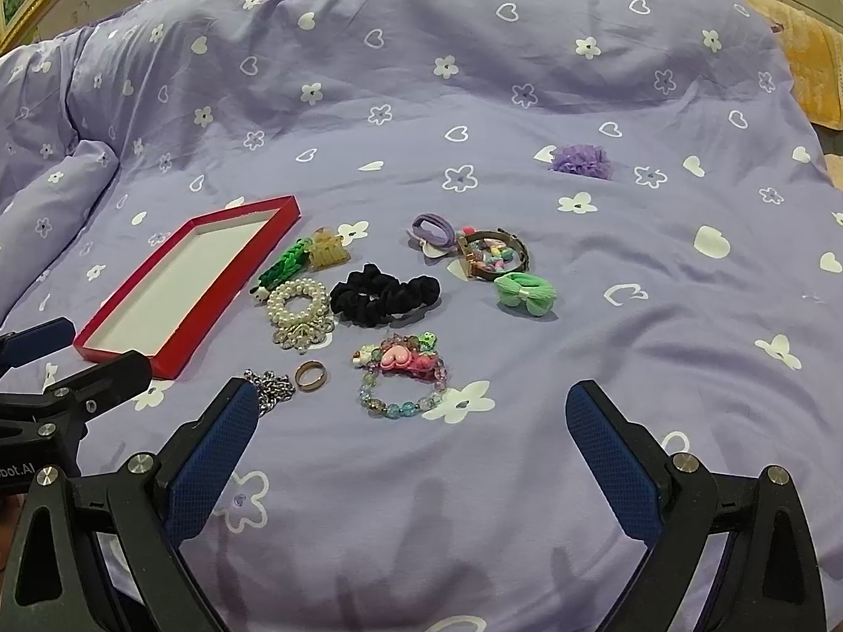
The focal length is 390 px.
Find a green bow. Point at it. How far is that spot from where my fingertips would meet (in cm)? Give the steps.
Where the fingertips would meet: at (412, 378), depth ≈ 12.9 cm
Green bow: at (524, 294), depth ≈ 26.7 cm
Ahead = object depth − fingertip depth = 26.7 − 12.9 = 13.8 cm
Right of the fingertips ≈ 8.1 cm
Down from the fingertips ≈ -2.0 cm
Distance = √(ahead² + right² + down²) = √(13.8² + 8.1² + (-2.0)²) = 16.1 cm
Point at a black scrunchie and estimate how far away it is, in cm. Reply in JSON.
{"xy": [383, 297], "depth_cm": 29.7}
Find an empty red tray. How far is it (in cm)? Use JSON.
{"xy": [121, 299], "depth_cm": 40.9}
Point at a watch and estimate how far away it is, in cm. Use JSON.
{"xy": [494, 253], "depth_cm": 34.3}
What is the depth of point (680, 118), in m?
0.469
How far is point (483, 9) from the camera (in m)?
0.536
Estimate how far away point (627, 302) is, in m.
0.249
